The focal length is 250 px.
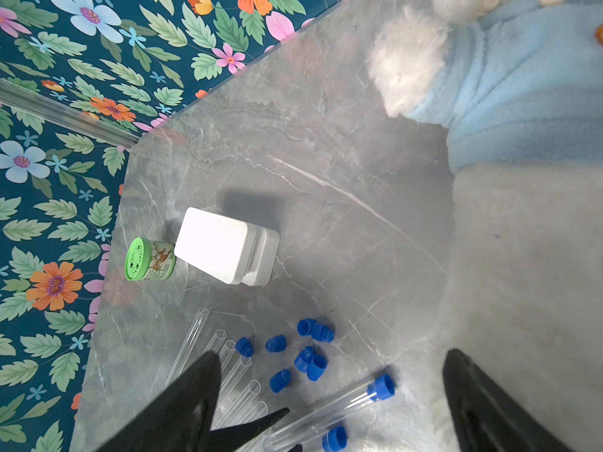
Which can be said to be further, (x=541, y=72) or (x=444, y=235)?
(x=444, y=235)

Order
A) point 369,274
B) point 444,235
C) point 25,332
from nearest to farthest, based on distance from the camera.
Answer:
1. point 444,235
2. point 369,274
3. point 25,332

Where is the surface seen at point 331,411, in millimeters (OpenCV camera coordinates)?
(30, 163, 240)

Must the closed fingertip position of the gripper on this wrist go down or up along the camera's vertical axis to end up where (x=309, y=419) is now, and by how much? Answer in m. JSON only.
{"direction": "down", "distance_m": 0.128}

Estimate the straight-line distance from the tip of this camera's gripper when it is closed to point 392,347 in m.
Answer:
0.147

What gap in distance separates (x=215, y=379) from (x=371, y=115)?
26.6 cm

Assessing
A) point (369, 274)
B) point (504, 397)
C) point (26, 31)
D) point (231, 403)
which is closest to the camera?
point (504, 397)

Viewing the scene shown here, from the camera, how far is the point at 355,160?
275mm

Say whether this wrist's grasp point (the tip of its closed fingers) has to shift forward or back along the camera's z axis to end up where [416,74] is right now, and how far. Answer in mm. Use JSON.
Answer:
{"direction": "forward", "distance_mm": 29}

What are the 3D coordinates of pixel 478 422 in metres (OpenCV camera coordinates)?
(0.054, 0.055, 0.073)

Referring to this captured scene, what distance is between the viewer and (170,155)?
587 mm

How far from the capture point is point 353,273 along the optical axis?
0.252m

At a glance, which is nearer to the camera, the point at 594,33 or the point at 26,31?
the point at 594,33

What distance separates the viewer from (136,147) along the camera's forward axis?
727 mm

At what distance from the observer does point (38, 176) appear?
65.6 cm

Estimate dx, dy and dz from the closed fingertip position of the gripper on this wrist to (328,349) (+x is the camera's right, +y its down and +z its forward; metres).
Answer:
(0.019, 0.066, 0.158)

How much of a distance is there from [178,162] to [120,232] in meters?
0.266

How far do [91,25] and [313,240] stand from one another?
0.516 m

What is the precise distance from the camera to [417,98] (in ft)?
0.425

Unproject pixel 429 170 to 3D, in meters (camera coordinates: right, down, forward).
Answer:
(0.119, -0.047, 0.222)

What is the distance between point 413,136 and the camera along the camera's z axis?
238 mm

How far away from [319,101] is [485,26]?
8.55 inches

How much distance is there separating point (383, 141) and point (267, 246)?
0.172 m

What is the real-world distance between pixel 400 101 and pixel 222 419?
37.7 cm

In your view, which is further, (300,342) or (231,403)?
(231,403)

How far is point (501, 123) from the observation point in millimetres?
120

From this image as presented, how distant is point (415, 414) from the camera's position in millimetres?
195
